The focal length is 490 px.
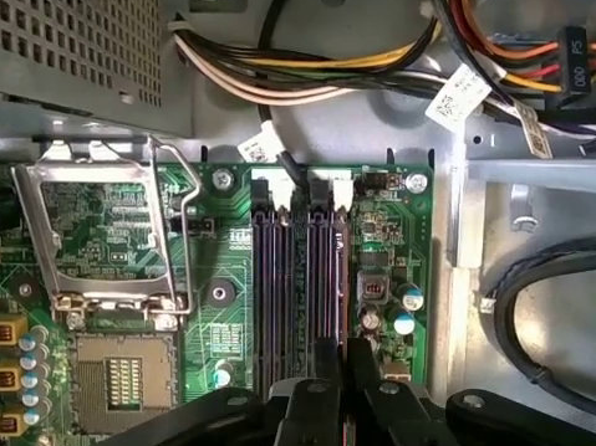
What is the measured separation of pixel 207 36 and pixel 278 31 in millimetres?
27

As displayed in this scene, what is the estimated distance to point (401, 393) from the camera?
4.63 inches

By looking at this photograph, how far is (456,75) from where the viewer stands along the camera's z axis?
0.150 metres

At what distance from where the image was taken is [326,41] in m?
0.185

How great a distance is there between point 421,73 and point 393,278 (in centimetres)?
7.7

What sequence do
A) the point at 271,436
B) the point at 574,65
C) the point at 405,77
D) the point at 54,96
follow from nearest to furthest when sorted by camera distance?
the point at 54,96 → the point at 271,436 → the point at 574,65 → the point at 405,77

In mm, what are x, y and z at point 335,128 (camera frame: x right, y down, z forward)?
(14, -36, 189)

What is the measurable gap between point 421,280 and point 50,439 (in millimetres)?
159

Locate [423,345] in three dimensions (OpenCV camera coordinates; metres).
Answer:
(0.049, 0.048, 0.190)

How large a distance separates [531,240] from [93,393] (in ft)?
0.604

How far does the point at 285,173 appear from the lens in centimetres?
17.8

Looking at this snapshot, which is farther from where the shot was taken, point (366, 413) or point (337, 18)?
point (337, 18)

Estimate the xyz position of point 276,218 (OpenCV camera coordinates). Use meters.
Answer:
(-0.007, -0.002, 0.175)

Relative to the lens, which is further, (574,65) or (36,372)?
(36,372)

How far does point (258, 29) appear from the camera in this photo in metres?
0.184

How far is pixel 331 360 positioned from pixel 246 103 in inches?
3.96

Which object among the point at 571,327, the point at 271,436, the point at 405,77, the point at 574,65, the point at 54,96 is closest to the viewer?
the point at 54,96

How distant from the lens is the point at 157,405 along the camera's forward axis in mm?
193

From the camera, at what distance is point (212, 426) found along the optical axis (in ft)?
0.323

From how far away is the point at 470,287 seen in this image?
0.656 feet

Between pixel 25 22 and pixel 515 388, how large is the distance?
0.214m

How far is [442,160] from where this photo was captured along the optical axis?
0.190 m
